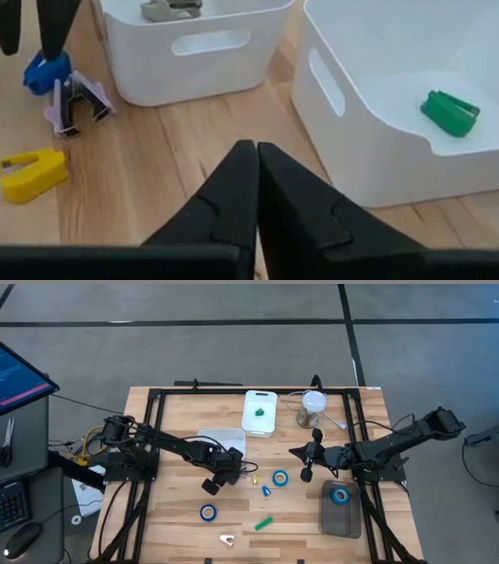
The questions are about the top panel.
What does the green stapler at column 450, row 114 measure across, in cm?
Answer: Maybe 2.7 cm.
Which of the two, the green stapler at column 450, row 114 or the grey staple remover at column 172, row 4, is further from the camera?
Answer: It would be the grey staple remover.
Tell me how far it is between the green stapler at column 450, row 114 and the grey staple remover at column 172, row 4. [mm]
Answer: 249 mm
